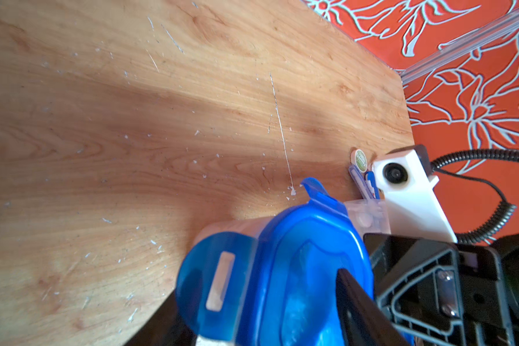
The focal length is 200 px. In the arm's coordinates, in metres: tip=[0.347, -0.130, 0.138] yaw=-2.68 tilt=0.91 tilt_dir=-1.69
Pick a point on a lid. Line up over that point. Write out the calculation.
Lid: pixel (273, 307)
Spot straight below the gripper: (272, 278)
Offset right in the picture ≈ -0.010 m
Offset up in the picture ≈ -0.005 m
Picture right, in the arm's axes = (cos(yaw), sin(yaw)) = (cos(-2.68), sin(-2.68)) = (-0.895, -0.445)
Picture up, in the arm's axes = (-sin(yaw), cos(yaw)) = (0.445, -0.895)
Move = offset right · picture right + offset up · picture up = -0.010 · (-0.895, -0.445) + (-0.005) · (0.445, -0.895) = (0.007, 0.009) m
New position = tip + move = (0.347, -0.130) + (0.007, 0.009) = (0.354, -0.121) m
Length of the move = √(0.007² + 0.009²) = 0.011 m
Lined up before moving (within 0.02 m)? 0.011 < 0.02, so yes
